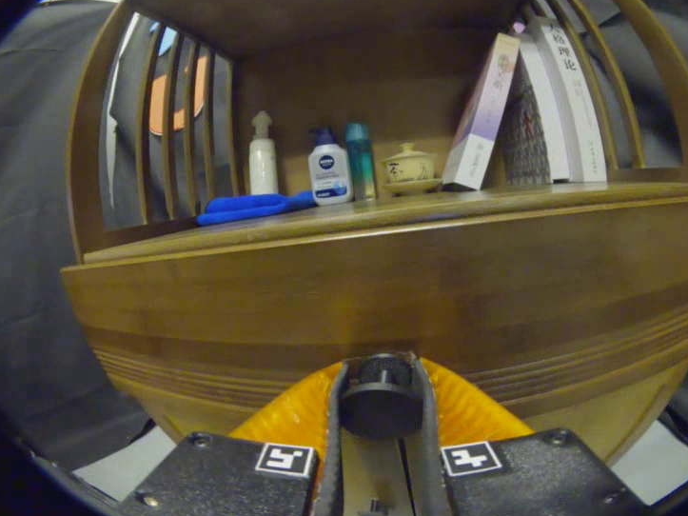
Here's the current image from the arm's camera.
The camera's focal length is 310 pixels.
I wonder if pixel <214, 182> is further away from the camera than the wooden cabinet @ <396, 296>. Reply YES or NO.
YES
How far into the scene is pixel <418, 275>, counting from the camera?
about 0.139 m
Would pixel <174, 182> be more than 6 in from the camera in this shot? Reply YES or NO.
YES
